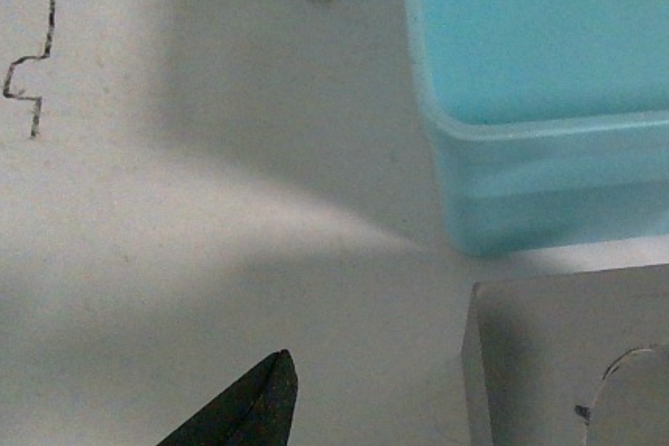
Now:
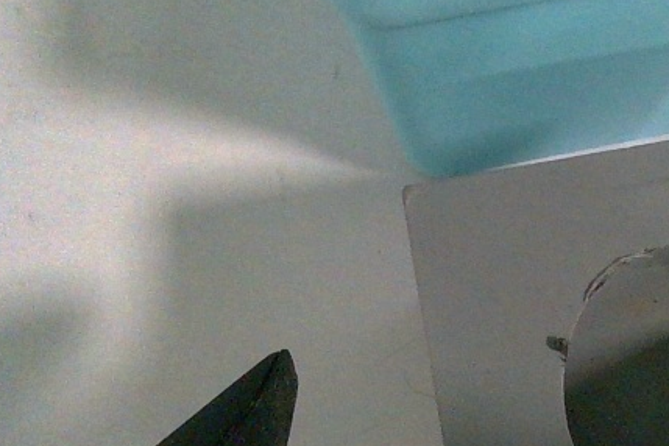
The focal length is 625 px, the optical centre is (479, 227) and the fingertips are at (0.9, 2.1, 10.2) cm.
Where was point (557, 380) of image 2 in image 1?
[581, 439]
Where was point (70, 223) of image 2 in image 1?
[159, 266]
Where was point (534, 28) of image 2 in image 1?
[575, 167]
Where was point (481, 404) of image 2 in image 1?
out of view
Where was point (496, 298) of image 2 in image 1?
[539, 373]
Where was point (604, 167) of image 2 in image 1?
[622, 281]
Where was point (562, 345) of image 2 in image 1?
[586, 412]
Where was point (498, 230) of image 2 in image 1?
[542, 322]
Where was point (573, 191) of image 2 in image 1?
[599, 297]
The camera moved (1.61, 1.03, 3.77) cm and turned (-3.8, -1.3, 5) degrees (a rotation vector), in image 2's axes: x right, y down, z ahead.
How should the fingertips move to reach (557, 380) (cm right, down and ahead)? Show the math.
In image 1: (581, 439)
Lens distortion: small
With the camera's turn undone = (581, 439) rotated by (3.8, 1.3, -5) degrees = (610, 384)
Disparity in x = 610 - 557 = 53 px
Pixels from centre = 610 - 479 = 131 px
Depth = (focal length * move right - pixels from centre * move ahead) / disparity = (625 * 1.61 - 131 * 3.77) / 53 = (1006.25 - 493.87) / 53 = 512.38 / 53 = 9.7 cm
Right of the camera = (x - centre x) * depth / focal length = (557 - 479) * 9.7 / 625 = 1.2 cm
Down from the camera = (y - centre y) * depth / focal length = (380 - 227) * 9.7 / 625 = 2.4 cm
Offset = (right, down, depth) - fingertips = (1.2, 2.4, 9.7) - (0.9, 2.1, 10.2) = (0.3, 0.3, -0.5) cm
Between the fingers? yes
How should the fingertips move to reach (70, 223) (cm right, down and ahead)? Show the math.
In image 1: (159, 266)
Lens distortion: small
With the camera's turn undone = (159, 266) rotated by (3.8, 1.3, -5) degrees = (180, 251)
Disparity in x = 180 - 70 = 110 px
Pixels from centre = 180 - 479 = -299 px
Depth = (focal length * move right - pixels from centre * move ahead) / disparity = (625 * 1.61 - (-299) * 3.77) / 110 = (1006.25 - (-1127.23)) / 110 = 2133.48 / 110 = 19.4 cm
Right of the camera = (x - centre x) * depth / focal length = (70 - 479) * 19.4 / 625 = -12.7 cm
Down from the camera = (y - centre y) * depth / focal length = (223 - 227) * 19.4 / 625 = -0.1 cm
Offset = (right, down, depth) - fingertips = (-12.7, -0.1, 19.4) - (0.9, 2.1, 10.2) = (-13.6, -2.2, 9.2) cm
Between the fingers? no
